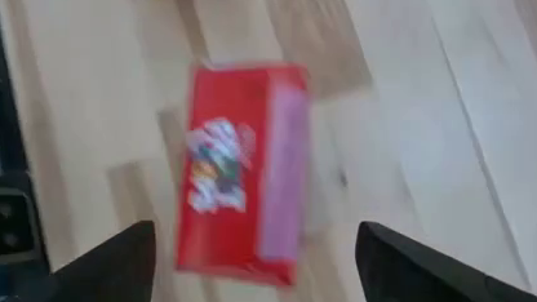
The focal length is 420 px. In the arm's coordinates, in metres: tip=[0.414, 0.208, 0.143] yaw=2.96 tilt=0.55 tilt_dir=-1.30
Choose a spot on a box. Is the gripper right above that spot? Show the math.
Box: at (240, 173)
Spot straight below the gripper: (267, 237)
Offset right in the picture ≈ -0.009 m
Offset up in the picture ≈ 0.020 m
Picture right, in the arm's axes = (cos(yaw), sin(yaw)) = (cos(2.96), sin(2.96)) = (-0.984, 0.181)
Picture up, in the arm's axes = (-sin(yaw), cos(yaw)) = (-0.181, -0.984)
Move = offset right × picture right + offset up × picture up = -0.009 × (-0.984, 0.181) + 0.020 × (-0.181, -0.984) = (0.005, -0.021) m
Goal = tip + move = (0.414, 0.208) + (0.005, -0.021) = (0.419, 0.187) m
Distance to move = √(0.005² + (-0.021)²) = 0.022 m
Lined up (within 0.02 m)? 0.022 ≥ 0.02, so no
